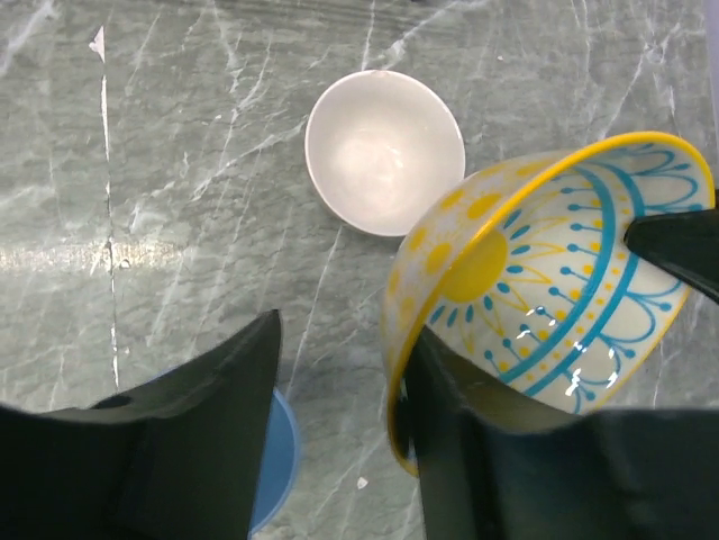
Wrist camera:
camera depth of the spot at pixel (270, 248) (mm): 340
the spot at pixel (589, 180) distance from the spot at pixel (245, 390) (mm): 122
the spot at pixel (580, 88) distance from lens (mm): 430
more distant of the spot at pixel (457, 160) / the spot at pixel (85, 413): spot at pixel (457, 160)
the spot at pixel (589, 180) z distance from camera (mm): 141
